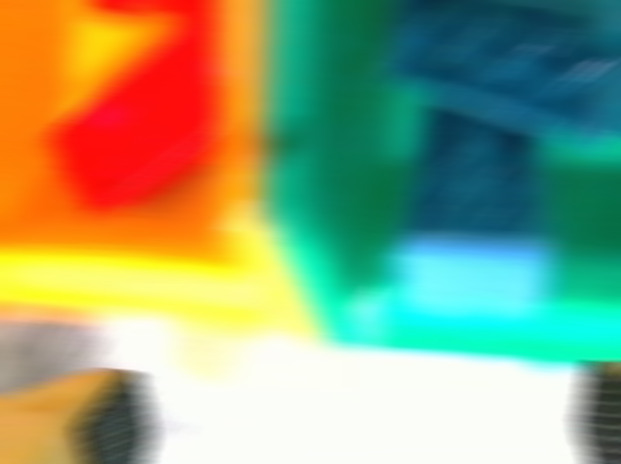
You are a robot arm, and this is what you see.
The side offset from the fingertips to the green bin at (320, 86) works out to 0.8 cm left.
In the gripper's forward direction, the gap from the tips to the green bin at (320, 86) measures 6.1 cm.
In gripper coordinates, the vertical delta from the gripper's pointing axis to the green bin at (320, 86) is 2.6 cm up.
